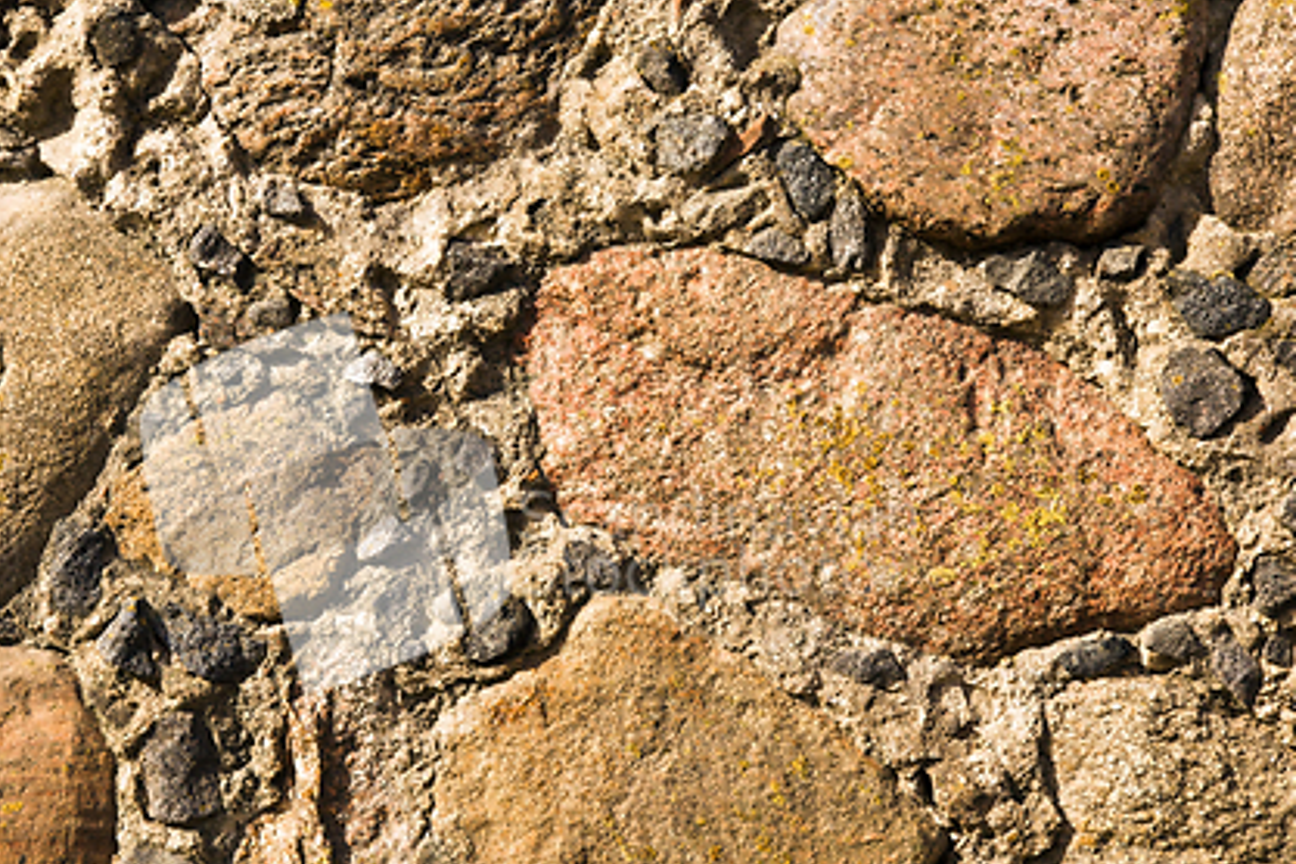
How far from the brown stone seen at x=859, y=455 is the dark gray pebble seen at x=181, y=772? No need to be exact.
16 in
depth from camera for the dark gray pebble seen at x=181, y=772
No need to be exact.
31 in
Tell me the distance from the viewpoint to the brown stone seen at x=859, y=455. No need to be exact.
30 in
How long would a straight line from the spot at x=902, y=703 to the spot at x=449, y=585 be? No need to be exact.
10 in
